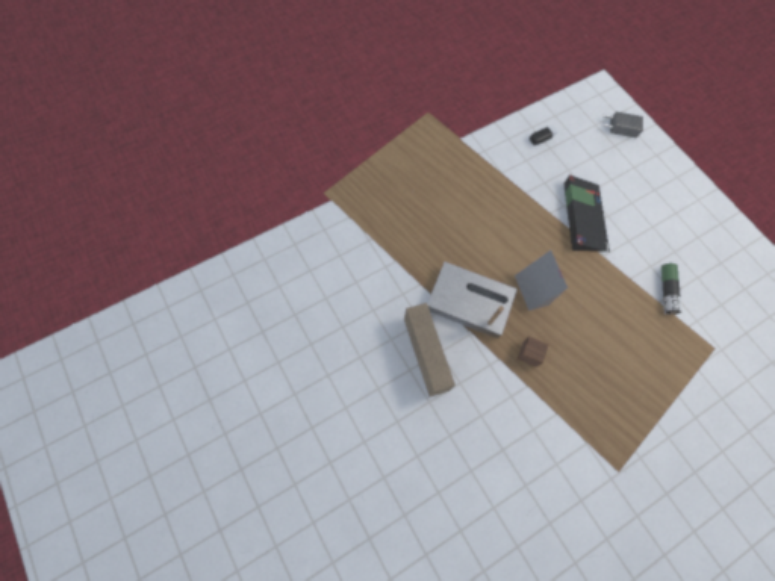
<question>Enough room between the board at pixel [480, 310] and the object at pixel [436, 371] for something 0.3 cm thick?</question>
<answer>yes</answer>
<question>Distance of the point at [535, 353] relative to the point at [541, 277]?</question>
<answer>10.1 cm</answer>
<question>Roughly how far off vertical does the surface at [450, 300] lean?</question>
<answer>90 deg</answer>
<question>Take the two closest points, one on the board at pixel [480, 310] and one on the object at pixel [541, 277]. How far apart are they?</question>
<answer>1.3 cm</answer>
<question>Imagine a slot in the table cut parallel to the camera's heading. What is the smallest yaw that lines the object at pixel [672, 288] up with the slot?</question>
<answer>3 deg</answer>
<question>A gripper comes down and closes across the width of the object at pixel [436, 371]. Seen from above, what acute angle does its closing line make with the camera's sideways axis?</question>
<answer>22 deg</answer>
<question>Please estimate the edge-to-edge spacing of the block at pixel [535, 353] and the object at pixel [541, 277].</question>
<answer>4.5 cm</answer>
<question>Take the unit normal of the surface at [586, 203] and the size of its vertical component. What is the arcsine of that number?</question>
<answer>68 deg</answer>
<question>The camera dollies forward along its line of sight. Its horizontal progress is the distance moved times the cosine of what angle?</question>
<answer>69 deg</answer>
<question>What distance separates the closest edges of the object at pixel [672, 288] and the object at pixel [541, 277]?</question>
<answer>15.6 cm</answer>
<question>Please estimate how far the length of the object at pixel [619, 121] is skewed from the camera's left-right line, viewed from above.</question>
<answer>12 deg</answer>
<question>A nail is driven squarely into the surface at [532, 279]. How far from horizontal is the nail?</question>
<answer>24 deg</answer>
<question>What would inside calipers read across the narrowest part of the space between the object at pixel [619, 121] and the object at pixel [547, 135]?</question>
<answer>7.6 cm</answer>
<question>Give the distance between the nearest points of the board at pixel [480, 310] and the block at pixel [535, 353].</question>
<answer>3.2 cm</answer>
